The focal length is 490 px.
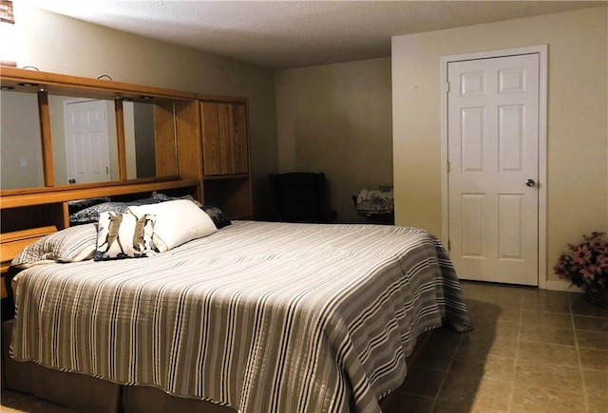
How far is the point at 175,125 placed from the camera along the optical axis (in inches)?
167

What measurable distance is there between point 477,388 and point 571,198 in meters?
2.30

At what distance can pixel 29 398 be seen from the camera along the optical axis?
2574 millimetres

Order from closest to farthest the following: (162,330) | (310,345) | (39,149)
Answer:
1. (310,345)
2. (162,330)
3. (39,149)

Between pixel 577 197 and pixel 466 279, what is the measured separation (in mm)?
1180

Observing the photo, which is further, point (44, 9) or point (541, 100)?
point (541, 100)

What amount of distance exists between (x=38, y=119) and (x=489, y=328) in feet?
10.8

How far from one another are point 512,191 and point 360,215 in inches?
63.9

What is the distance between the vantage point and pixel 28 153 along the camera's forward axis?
3111 mm

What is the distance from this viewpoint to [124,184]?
12.2ft

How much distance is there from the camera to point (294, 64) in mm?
5820

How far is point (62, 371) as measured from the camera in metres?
2.41

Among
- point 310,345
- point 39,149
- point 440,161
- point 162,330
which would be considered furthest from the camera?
point 440,161

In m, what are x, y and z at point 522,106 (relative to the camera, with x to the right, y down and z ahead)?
(1.87, -0.85, 4.19)

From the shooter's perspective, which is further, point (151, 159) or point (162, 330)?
point (151, 159)

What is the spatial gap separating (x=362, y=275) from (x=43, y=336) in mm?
1593

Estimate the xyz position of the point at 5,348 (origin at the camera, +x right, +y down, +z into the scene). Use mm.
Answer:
(-1611, 768, 2641)

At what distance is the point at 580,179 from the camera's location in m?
4.05

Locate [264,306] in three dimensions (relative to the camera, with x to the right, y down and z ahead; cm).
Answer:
(-15, 38, 185)

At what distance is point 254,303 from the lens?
1.88m

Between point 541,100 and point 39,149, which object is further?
point 541,100

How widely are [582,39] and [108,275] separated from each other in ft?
12.9

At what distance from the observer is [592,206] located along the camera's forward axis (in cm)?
403
